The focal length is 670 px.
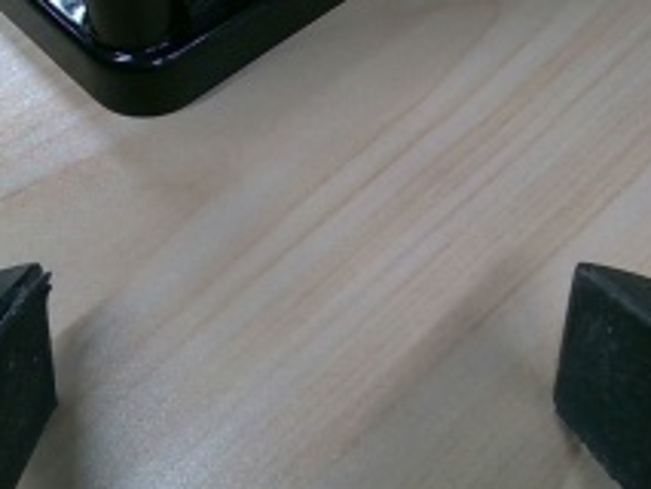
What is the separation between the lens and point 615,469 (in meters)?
0.084

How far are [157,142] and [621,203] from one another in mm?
87

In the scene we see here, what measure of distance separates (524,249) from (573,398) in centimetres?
3.3

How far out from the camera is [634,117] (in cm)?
14.1

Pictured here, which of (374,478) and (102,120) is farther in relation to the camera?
(102,120)

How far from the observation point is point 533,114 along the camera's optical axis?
13.8 cm

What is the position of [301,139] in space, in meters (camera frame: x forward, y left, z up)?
(0.129, 0.005, 0.020)

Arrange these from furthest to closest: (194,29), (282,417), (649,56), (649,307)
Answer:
(649,56) > (194,29) > (282,417) > (649,307)

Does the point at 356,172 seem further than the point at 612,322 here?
Yes

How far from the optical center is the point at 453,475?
0.331ft

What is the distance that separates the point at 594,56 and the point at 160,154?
0.094 metres

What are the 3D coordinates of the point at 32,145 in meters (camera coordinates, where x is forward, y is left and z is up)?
(0.121, 0.056, 0.019)

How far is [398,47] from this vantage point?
0.472 feet

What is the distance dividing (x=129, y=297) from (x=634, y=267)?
8.8 centimetres

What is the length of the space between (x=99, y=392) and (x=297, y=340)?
0.107ft

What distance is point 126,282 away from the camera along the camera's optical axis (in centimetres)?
10.9

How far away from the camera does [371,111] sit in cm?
13.4

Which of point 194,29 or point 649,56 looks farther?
point 649,56

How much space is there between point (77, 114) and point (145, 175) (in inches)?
0.80

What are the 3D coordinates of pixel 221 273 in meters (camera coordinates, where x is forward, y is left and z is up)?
(0.113, 0.018, -0.005)

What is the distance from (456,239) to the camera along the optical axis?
12.2 cm

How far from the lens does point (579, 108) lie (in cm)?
14.1

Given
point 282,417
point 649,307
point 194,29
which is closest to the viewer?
point 649,307
